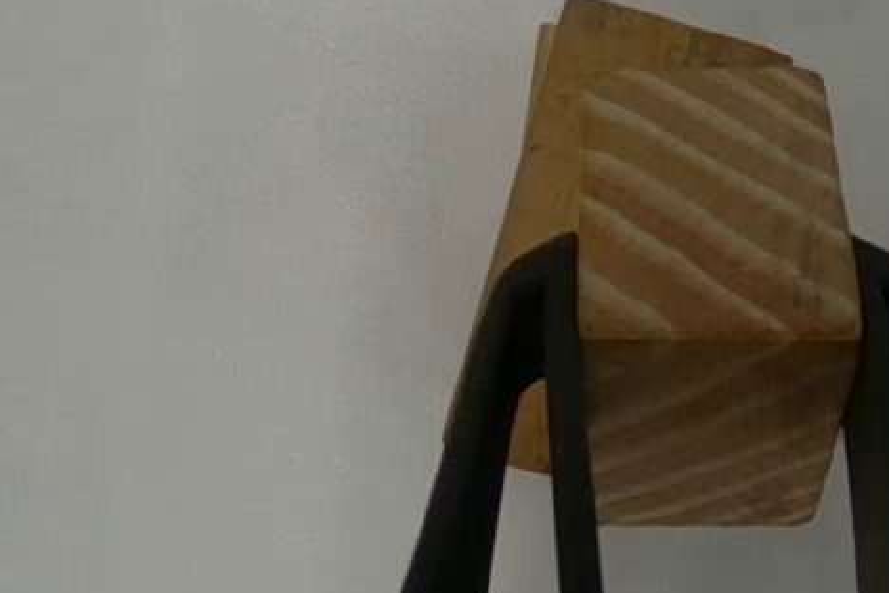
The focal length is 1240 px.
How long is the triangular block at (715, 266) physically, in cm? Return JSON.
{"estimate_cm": 4.8}
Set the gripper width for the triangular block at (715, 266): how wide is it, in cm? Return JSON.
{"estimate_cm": 2.6}
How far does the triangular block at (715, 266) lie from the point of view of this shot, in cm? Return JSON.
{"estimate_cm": 11.4}
